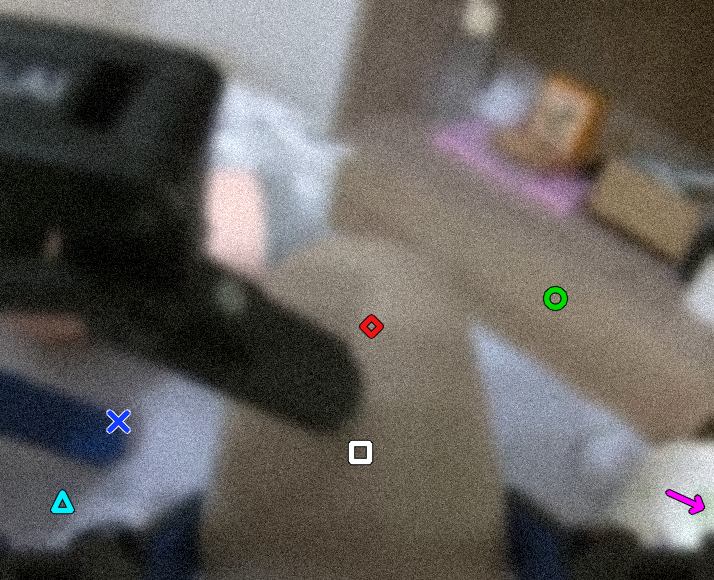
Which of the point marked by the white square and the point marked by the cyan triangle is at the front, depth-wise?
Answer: The point marked by the white square
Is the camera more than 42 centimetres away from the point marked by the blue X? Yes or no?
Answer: No
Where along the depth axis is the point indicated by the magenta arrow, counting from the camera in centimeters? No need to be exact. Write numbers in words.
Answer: Fourteen centimetres
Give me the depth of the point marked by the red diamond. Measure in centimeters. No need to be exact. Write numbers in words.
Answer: Twelve centimetres
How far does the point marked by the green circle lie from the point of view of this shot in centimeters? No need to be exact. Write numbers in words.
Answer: Fifty-two centimetres
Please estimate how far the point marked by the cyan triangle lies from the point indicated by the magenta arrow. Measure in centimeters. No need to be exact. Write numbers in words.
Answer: Twenty-one centimetres
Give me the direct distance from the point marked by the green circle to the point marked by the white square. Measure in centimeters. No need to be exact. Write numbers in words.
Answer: Forty-five centimetres
